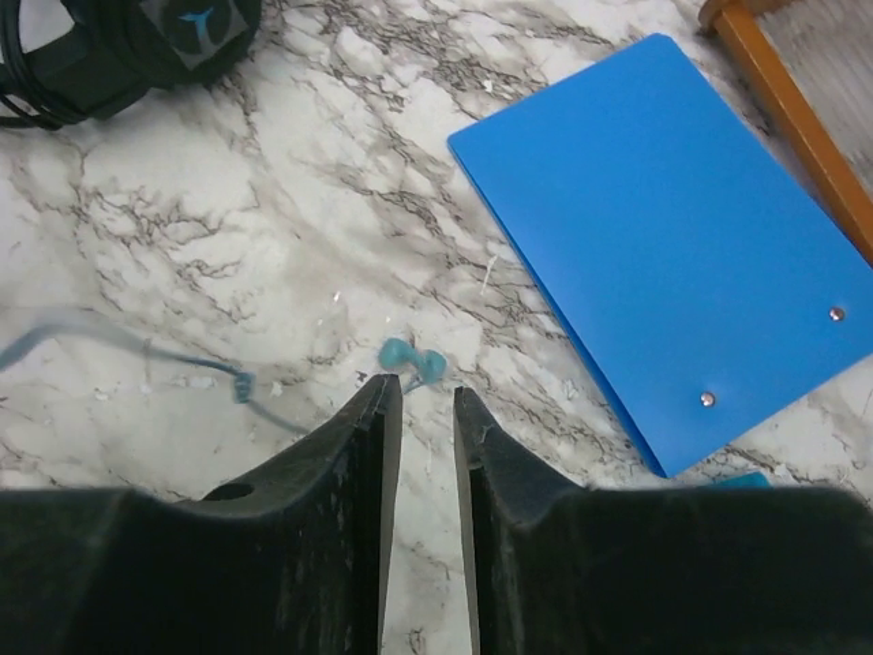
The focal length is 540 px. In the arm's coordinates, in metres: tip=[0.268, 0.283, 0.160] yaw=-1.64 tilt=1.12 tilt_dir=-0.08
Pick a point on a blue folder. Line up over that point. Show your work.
Blue folder: pixel (711, 296)
Spot straight below the gripper: (425, 433)
Error right in the picture ≈ 0.158 m
Error up in the picture ≈ 0.070 m
Picture right, in the arm's axes = (cos(yaw), sin(yaw)) = (cos(-1.64), sin(-1.64)) = (-0.069, -0.998)
Picture up, in the arm's axes = (-sin(yaw), cos(yaw)) = (0.998, -0.069)
Move = error right × picture right + error up × picture up = 0.158 × (-0.069, -0.998) + 0.070 × (0.998, -0.069) = (0.059, -0.163) m
Target = tip + move = (0.268, 0.283) + (0.059, -0.163) = (0.327, 0.120) m
Distance to move = √(0.059² + (-0.163)²) = 0.173 m
Lined up already (within 0.02 m)? 0.173 ≥ 0.02, so no
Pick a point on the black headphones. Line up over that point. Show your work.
Black headphones: pixel (126, 48)
Spot straight below the gripper: (425, 433)
Error right in the picture ≈ -0.149 m
Error up in the picture ≈ 0.189 m
Picture right, in the arm's axes = (cos(yaw), sin(yaw)) = (cos(-1.64), sin(-1.64)) = (-0.069, -0.998)
Picture up, in the arm's axes = (-sin(yaw), cos(yaw)) = (0.998, -0.069)
Move = error right × picture right + error up × picture up = -0.149 × (-0.069, -0.998) + 0.189 × (0.998, -0.069) = (0.199, 0.136) m
Target = tip + move = (0.268, 0.283) + (0.199, 0.136) = (0.467, 0.419) m
Distance to move = √(0.199² + 0.136²) = 0.241 m
Lined up already (within 0.02 m)? 0.241 ≥ 0.02, so no
